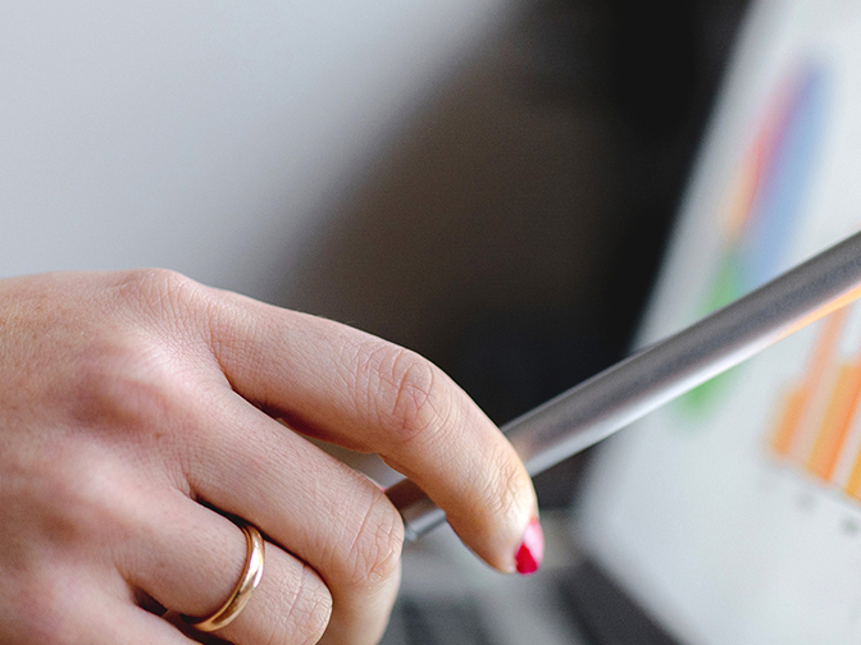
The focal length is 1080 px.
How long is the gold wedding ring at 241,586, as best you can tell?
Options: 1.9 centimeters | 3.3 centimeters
1.9 centimeters
